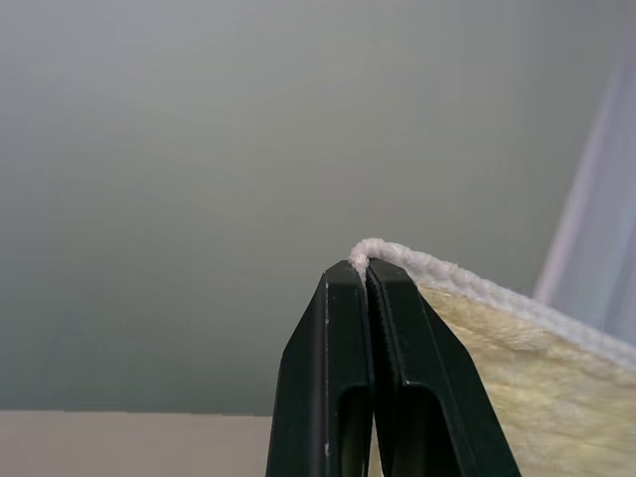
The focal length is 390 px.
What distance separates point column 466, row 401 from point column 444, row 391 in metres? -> 0.004 meters
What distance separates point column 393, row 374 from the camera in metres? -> 0.064 meters
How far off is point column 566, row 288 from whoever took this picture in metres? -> 0.813 meters
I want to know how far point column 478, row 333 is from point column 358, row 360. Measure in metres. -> 0.061 meters
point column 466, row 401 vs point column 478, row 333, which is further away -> Point column 478, row 333
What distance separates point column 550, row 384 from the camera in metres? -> 0.122 meters
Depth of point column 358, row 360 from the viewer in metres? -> 0.063 meters
